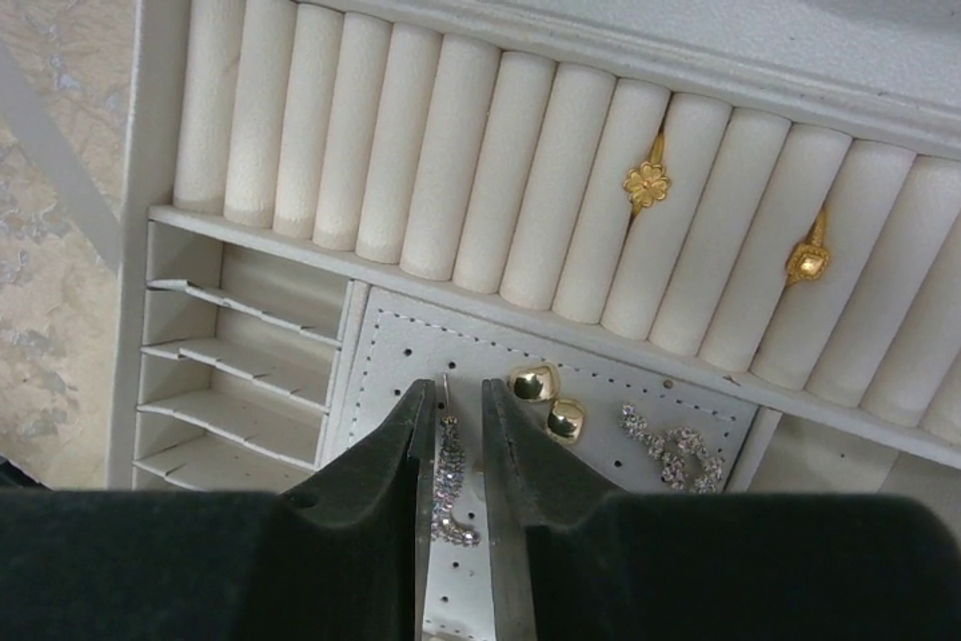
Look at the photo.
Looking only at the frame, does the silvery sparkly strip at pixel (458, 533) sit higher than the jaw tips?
No.
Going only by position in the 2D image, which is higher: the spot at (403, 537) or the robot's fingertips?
The robot's fingertips.
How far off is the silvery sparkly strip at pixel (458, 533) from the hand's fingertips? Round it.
~4 centimetres.
